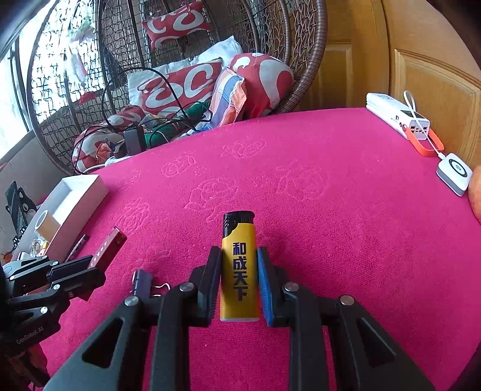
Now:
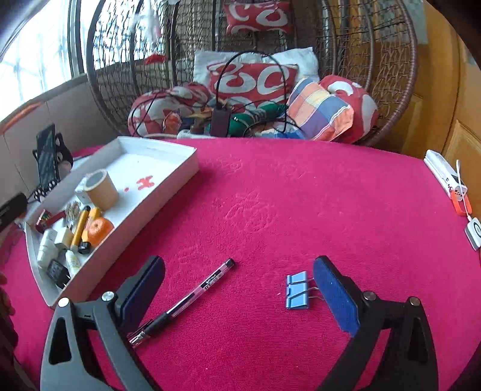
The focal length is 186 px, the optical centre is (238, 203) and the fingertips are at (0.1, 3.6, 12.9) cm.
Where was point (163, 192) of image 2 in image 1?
[76, 219]
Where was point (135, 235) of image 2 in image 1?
[64, 256]
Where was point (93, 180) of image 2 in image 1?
[40, 220]
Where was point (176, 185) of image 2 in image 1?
[88, 209]
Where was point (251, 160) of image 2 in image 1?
[147, 169]
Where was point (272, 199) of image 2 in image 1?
[150, 201]
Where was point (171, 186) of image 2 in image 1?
[82, 211]
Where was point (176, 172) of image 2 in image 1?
[83, 199]
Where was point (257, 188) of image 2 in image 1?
[142, 194]
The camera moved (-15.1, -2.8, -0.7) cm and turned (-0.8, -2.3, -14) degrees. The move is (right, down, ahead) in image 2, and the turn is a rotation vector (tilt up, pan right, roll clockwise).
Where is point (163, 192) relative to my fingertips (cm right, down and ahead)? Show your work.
In image 1: (76, 219)
Lens distortion: too large to triangulate
Estimated depth ≈ 22.7 cm
Right of the camera ≈ -9.9 cm
Down from the camera ≈ -1.4 cm
From the fingertips = (right, down, depth) - fingertips = (-9.9, -1.4, 22.7) - (0.1, 3.6, 12.9) = (-10.0, -5.0, 9.8) cm
Is that point where the fingertips would close? no
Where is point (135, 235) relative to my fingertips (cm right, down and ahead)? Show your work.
In image 1: (64, 256)
Lens distortion: too large to triangulate
Estimated depth ≈ 20.4 cm
Right of the camera ≈ -13.0 cm
Down from the camera ≈ 4.0 cm
From the fingertips = (right, down, depth) - fingertips = (-13.0, 4.0, 20.4) - (0.1, 3.6, 12.9) = (-13.1, 0.4, 7.5) cm
Is that point where the fingertips would close? no
